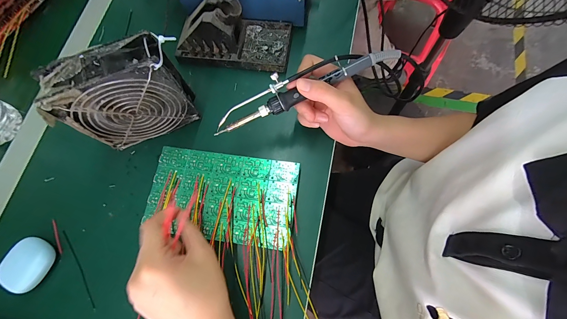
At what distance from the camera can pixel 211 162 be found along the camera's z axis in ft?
1.057

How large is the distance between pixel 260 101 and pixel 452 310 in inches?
10.09

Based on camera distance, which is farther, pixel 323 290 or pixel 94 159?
pixel 323 290

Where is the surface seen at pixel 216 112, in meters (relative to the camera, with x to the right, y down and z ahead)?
(-0.094, -0.067, 0.364)

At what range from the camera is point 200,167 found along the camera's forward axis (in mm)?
321

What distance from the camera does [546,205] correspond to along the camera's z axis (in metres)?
0.163

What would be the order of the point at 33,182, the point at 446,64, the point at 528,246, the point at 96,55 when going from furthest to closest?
the point at 446,64
the point at 33,182
the point at 96,55
the point at 528,246

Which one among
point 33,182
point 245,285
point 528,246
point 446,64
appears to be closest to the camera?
point 528,246

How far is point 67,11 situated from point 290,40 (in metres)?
0.435

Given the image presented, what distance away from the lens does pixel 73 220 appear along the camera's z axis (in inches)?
12.64

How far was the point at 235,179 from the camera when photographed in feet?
1.034

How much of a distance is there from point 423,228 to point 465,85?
1.205 m

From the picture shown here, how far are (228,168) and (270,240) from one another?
10.1cm

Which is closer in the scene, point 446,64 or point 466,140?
point 466,140

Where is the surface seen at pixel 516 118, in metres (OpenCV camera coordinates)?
(0.216, -0.038, 0.240)

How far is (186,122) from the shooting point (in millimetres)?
354

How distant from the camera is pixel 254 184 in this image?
12.29 inches

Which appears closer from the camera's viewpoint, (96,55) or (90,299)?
(96,55)

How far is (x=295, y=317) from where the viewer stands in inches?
10.96

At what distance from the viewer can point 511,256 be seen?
0.187m

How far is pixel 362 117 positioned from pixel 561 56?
4.881 feet

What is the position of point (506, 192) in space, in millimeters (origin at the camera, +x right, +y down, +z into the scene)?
(184, 27, 214)

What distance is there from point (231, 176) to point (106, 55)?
174 millimetres
